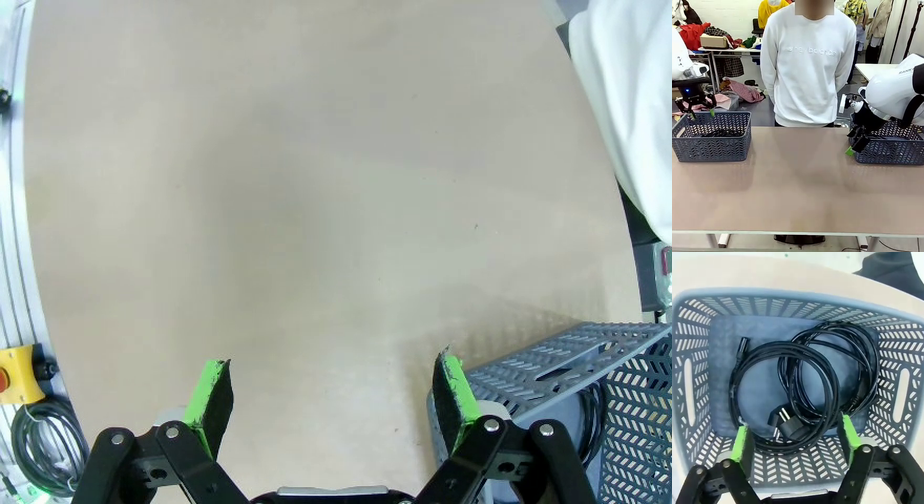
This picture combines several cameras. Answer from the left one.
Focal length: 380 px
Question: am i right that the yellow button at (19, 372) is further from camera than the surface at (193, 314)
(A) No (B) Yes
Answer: B

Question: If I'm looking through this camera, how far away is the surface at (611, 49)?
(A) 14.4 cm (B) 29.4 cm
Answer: B

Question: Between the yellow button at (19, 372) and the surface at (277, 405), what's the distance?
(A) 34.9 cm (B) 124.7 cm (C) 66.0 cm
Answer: A

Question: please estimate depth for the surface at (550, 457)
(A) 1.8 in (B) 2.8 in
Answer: B

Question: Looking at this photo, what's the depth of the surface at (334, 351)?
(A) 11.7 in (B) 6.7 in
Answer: A

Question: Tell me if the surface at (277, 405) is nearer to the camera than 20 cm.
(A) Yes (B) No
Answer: B

